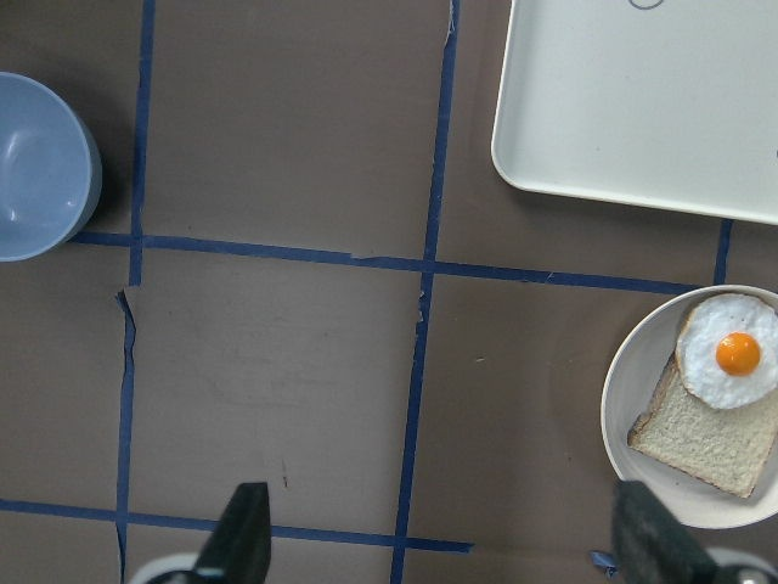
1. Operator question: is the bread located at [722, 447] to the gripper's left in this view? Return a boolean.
False
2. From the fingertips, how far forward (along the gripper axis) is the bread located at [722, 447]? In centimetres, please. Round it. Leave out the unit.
29
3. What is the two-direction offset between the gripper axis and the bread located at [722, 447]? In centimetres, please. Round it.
25 right, 10 down
